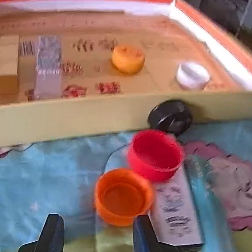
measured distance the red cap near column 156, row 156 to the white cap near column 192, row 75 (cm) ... 12
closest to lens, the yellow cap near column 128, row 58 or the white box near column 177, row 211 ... white box
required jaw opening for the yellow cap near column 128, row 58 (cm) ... 3
